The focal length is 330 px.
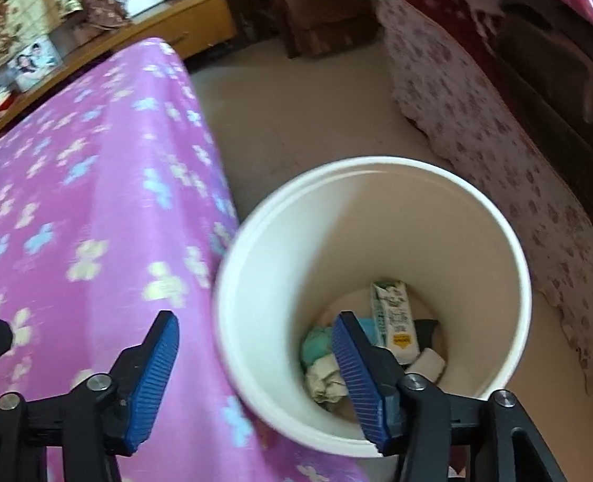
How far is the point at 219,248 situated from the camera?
377mm

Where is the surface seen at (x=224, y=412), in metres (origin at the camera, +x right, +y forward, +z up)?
(-0.043, 0.184, -0.110)

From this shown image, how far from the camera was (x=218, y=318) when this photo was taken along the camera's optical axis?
257 mm

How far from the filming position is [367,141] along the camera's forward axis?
862 mm

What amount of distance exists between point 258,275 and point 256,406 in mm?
140

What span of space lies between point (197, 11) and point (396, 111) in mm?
907

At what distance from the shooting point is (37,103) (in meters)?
1.062

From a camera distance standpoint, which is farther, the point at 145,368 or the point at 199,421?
the point at 199,421

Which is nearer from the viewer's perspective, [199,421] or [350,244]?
[199,421]

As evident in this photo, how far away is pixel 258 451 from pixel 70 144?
422 mm

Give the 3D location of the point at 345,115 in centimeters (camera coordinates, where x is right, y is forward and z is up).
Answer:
(15.9, 94.9, 38.5)

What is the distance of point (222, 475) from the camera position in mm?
137

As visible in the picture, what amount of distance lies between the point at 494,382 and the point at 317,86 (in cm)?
111.1

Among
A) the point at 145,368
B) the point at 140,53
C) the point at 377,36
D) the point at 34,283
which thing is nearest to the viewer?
the point at 145,368

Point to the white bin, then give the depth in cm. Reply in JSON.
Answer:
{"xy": [506, 242], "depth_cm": 23.5}

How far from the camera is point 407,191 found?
1.046 feet

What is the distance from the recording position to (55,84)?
1.012 m

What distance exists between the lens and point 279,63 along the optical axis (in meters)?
1.250
